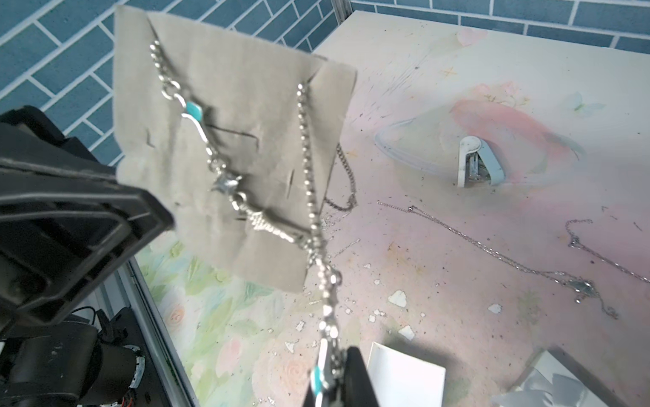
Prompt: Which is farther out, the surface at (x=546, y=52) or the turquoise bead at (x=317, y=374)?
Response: the surface at (x=546, y=52)

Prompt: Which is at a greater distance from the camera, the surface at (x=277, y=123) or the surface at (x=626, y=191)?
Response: the surface at (x=626, y=191)

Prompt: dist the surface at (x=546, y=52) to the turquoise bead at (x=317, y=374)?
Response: around 585 mm

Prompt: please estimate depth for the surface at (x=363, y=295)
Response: around 355 mm

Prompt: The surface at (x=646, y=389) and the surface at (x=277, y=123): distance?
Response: around 360 mm

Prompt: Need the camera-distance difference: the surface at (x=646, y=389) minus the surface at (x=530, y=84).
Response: around -195 mm

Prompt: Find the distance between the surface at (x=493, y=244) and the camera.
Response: around 332 mm

